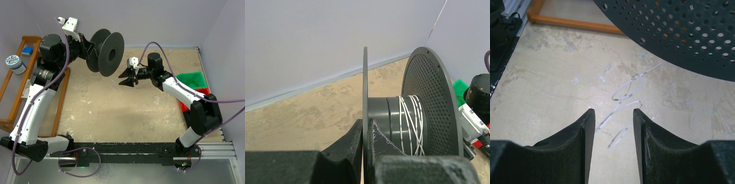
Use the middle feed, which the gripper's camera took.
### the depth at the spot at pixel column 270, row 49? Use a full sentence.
The scene depth at the spot at pixel column 270, row 49 is 52.0 cm.

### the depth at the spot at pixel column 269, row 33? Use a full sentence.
The scene depth at the spot at pixel column 269, row 33 is 48.2 cm.

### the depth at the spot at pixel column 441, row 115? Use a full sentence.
The scene depth at the spot at pixel column 441, row 115 is 13.0 cm.

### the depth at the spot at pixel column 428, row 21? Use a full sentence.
The scene depth at the spot at pixel column 428, row 21 is 82.3 cm.

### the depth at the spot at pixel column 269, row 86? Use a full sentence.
The scene depth at the spot at pixel column 269, row 86 is 61.8 cm.

